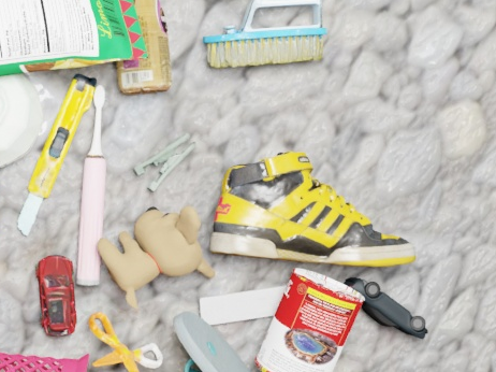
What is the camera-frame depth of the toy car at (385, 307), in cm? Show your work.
Opposite edges: (346, 279), (423, 337)
Real size across the view ~ 11.4 cm
Size in the image = sqrt((423 - 346)**2 + (337 - 279)**2) = 96 px
Focal length ~ 990 px
Depth = focal length * real size / size in the image = 990 * 11.4 / 96 = 117.6 cm
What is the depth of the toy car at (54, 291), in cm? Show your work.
Opposite edges: (53, 255), (60, 336)
Real size across the view ~ 9.1 cm
Size in the image = sqrt((60 - 53)**2 + (336 - 255)**2) = 81 px
Depth = focal length * real size / size in the image = 990 * 9.1 / 81 = 111.2 cm
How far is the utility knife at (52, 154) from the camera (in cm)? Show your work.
Opposite edges: (88, 76), (21, 231)
Real size across the view ~ 18.7 cm
Size in the image = sqrt((88 - 21)**2 + (231 - 76)**2) = 169 px
Depth = focal length * real size / size in the image = 990 * 18.7 / 169 = 109.5 cm
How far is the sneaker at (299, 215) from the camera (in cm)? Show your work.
Opposite edges: (211, 231), (415, 253)
Real size across the view ~ 23.1 cm
Size in the image = sqrt((415 - 211)**2 + (253 - 231)**2) = 205 px
Depth = focal length * real size / size in the image = 990 * 23.1 / 205 = 111.6 cm
